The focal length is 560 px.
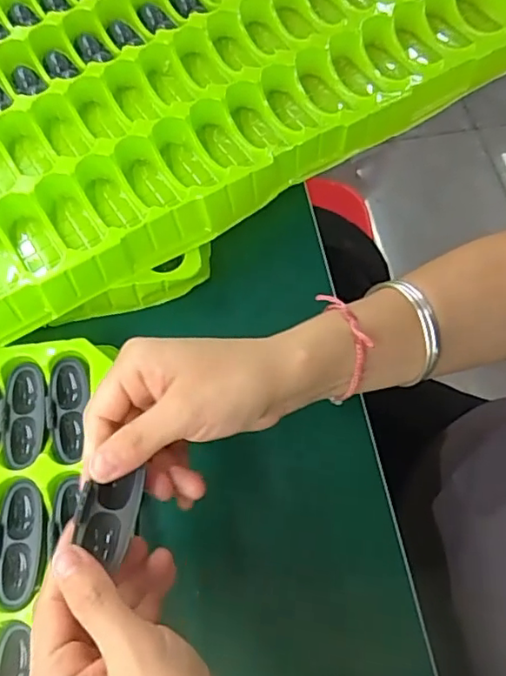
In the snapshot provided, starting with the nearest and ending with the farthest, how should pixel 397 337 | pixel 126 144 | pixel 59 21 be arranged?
pixel 397 337 → pixel 126 144 → pixel 59 21

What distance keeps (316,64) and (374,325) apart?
234mm

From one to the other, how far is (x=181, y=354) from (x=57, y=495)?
0.401 feet

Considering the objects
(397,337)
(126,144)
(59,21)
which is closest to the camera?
(397,337)

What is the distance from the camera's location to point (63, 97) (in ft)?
1.339

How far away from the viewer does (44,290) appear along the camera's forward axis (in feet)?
1.108

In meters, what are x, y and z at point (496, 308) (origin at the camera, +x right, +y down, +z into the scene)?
(0.139, -0.018, 0.351)

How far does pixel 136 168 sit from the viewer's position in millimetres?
411

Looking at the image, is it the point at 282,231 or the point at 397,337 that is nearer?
the point at 397,337

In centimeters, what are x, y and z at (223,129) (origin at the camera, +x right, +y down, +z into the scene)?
(-2.5, -16.0, 42.2)

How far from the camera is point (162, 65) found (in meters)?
0.441

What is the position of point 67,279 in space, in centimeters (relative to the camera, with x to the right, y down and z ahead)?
(-11.9, -3.8, 34.1)

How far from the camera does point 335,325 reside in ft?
1.015

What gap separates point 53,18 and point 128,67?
88mm

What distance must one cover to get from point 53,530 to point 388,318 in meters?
0.227

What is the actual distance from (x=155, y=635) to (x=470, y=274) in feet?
0.856

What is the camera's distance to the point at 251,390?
27.3 cm

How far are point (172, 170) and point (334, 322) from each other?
183 mm

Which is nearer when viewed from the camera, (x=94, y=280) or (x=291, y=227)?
(x=94, y=280)

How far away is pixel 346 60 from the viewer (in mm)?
457

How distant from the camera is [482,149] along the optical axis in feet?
4.220

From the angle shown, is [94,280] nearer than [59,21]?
Yes

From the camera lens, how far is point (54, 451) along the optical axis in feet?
1.077
